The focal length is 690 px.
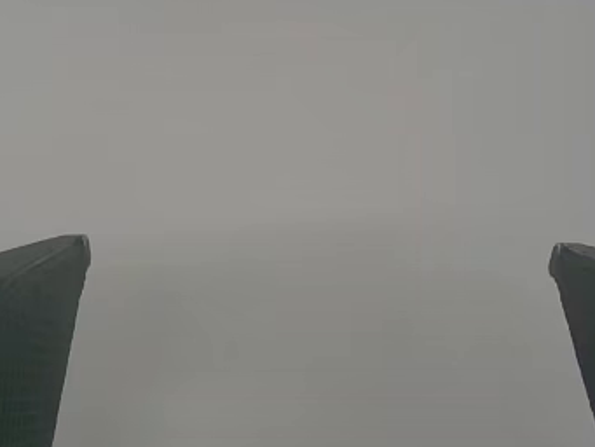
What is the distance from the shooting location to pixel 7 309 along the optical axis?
0.07 meters

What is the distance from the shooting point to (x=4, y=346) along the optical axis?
0.07 meters

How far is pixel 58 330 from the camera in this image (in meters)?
0.09

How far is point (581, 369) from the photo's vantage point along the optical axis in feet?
0.30

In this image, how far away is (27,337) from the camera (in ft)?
0.25
